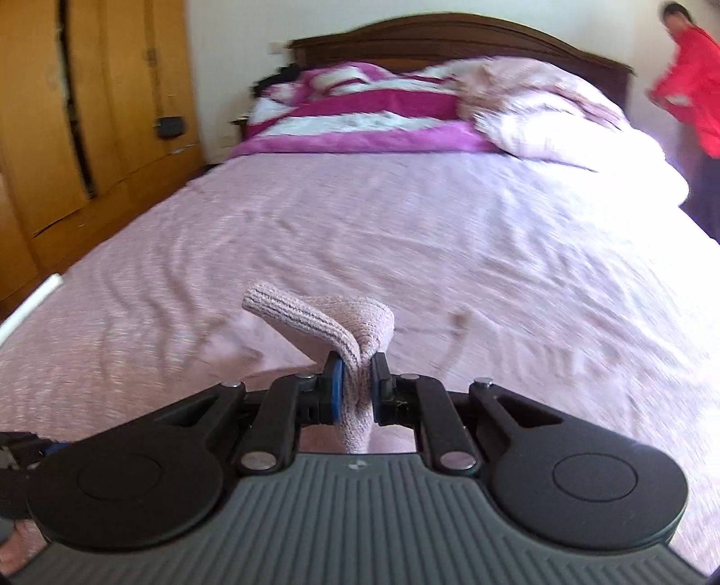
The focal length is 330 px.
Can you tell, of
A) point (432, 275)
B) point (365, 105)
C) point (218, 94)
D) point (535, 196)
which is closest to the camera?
point (432, 275)

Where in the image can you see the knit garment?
(333, 319)

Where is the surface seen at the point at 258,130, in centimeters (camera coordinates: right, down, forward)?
(-55.5, -82.0, 165.7)

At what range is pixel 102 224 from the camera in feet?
5.18

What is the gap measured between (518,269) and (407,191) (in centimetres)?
37.2

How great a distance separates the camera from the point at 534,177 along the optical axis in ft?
2.74

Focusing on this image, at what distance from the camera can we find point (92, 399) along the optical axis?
28.3cm

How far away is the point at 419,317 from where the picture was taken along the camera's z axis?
15.03 inches

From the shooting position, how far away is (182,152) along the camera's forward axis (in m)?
2.13

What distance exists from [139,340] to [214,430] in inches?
15.90

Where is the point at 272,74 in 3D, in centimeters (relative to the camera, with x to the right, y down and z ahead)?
(-57.8, -136.4, 187.4)

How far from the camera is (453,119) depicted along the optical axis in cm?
128.1

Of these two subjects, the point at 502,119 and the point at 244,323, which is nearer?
the point at 244,323

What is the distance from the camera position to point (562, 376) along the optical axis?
28.9cm

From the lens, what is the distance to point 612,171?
2.939 ft

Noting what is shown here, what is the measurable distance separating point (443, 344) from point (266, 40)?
7.487 feet

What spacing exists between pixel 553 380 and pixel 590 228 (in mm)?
464

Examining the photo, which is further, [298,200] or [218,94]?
[218,94]
